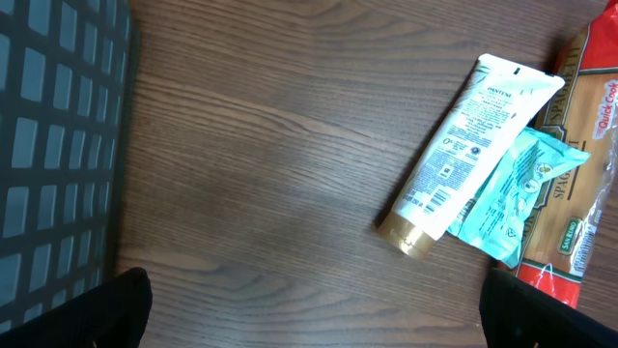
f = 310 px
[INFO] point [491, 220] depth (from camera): 11.2in
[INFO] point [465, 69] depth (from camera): 12.6in
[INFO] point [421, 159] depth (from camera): 11.9in
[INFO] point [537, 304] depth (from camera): 2.8in
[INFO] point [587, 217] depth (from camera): 10.4in
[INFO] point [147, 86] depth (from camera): 12.0in
